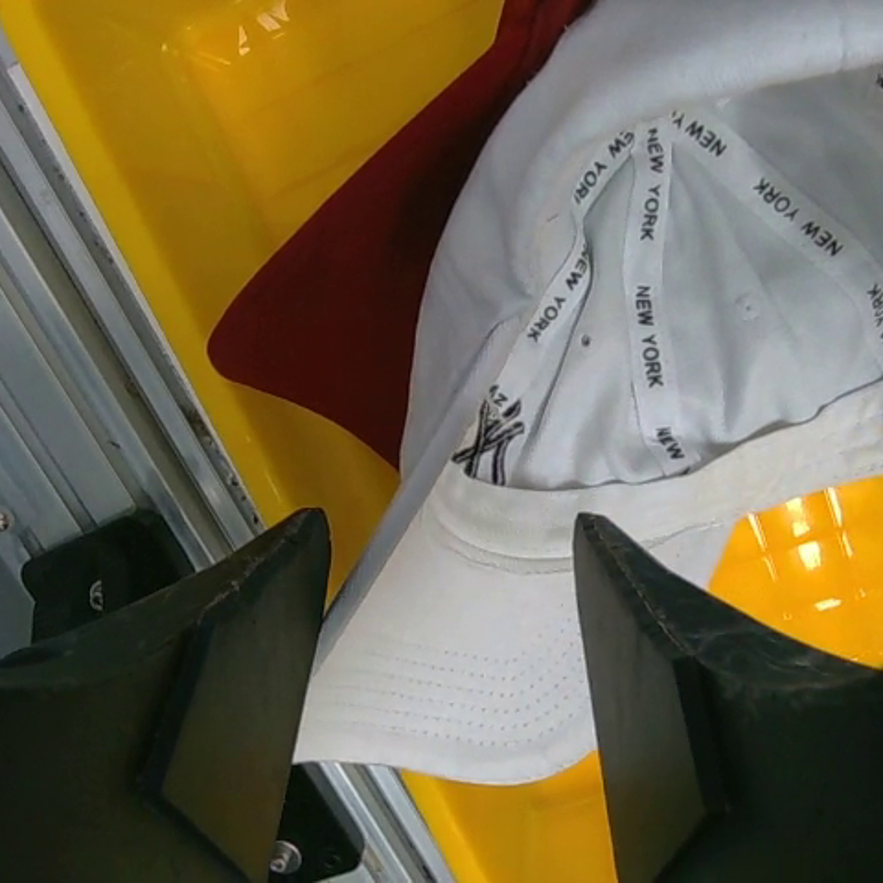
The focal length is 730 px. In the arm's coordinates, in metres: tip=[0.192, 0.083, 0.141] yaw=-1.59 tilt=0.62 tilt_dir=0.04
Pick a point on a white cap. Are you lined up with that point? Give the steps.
White cap: pixel (723, 295)
Where the gripper would land if lowered straight down: (471, 432)
Gap right in the picture ~ 0.081 m
Gap up in the picture ~ 0.043 m
Picture right, in the arm's axes = (cos(yaw), sin(yaw)) = (cos(-1.59), sin(-1.59)) = (-0.019, -1.000)
Picture up, in the arm's axes = (-sin(yaw), cos(yaw)) = (1.000, -0.019)
Move = gap right * picture right + gap up * picture up = 0.081 * (-0.019, -1.000) + 0.043 * (1.000, -0.019) = (0.041, -0.082) m
Target = tip + move = (0.192, 0.083) + (0.041, -0.082) = (0.233, 0.001) m
Distance to move = sqrt(0.041**2 + (-0.082)**2) = 0.092 m
Lined up (within 0.02 m)? 0.092 >= 0.02, so no
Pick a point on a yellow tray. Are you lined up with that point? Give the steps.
Yellow tray: pixel (208, 118)
Where the gripper would land if lowered straight down: (471, 432)
Gap right in the picture ~ -0.092 m
Gap up in the picture ~ 0.100 m
Picture right, in the arm's axes = (cos(yaw), sin(yaw)) = (cos(-1.59), sin(-1.59)) = (-0.019, -1.000)
Picture up, in the arm's axes = (-sin(yaw), cos(yaw)) = (1.000, -0.019)
Move = gap right * picture right + gap up * picture up = -0.092 * (-0.019, -1.000) + 0.100 * (1.000, -0.019) = (0.102, 0.090) m
Target = tip + move = (0.192, 0.083) + (0.102, 0.090) = (0.294, 0.173) m
Distance to move = sqrt(0.102**2 + 0.090**2) = 0.136 m
Lined up (within 0.02 m)? 0.136 >= 0.02, so no
